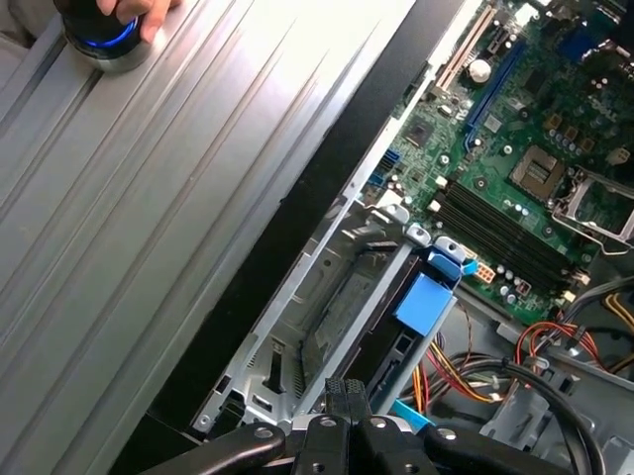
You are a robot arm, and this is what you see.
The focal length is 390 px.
1. Assess if the point at [279, 36] is at a larger distance from the camera than the disk @ [386, 335]. Write 1 for yes and 0 for no.
1
2. How far is the point at [525, 332] from where the picture was taken, in centimeters? Roughly is fine.
33
3. Estimate how far from the lens the point at [161, 165] is. I need it in centimeters. Roughly is fine.
34
4. Which one's nearer, the point at [281, 230] or the point at [86, 172]?
point at [281, 230]
5. Which is closer to where the photo was taken from, the point at [325, 124] or the point at [291, 238]?
point at [291, 238]
